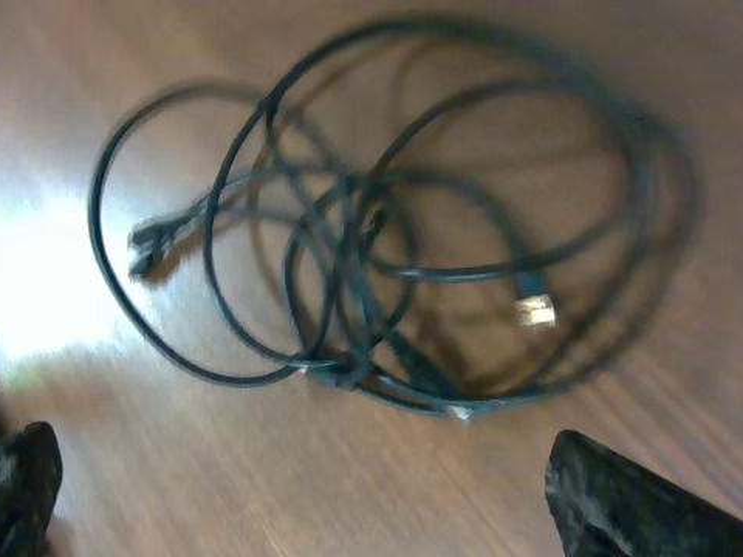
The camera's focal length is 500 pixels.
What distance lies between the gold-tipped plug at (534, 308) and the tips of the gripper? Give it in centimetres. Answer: Approx. 19.0 centimetres
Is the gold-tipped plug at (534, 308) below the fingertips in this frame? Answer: No
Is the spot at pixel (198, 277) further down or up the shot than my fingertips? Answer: Up
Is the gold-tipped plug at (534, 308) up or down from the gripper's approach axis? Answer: Down
